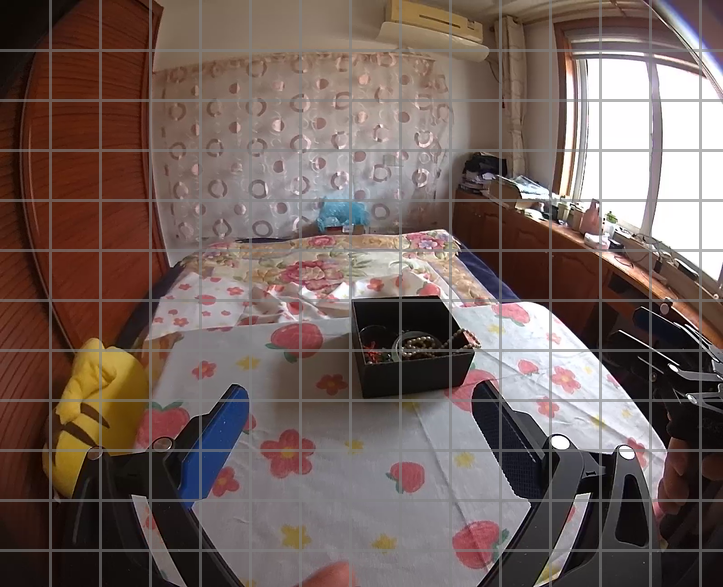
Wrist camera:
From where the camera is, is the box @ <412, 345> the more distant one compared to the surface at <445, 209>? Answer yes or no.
No.
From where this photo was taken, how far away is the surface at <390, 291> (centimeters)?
102
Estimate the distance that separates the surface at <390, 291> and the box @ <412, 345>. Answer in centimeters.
69
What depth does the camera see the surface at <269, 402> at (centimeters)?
29
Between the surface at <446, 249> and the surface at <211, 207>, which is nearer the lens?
surface at <446, 249>
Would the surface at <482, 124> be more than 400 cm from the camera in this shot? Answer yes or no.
No.
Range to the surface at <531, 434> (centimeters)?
7
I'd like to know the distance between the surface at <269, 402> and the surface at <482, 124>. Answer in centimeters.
253
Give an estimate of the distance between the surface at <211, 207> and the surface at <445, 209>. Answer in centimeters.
189
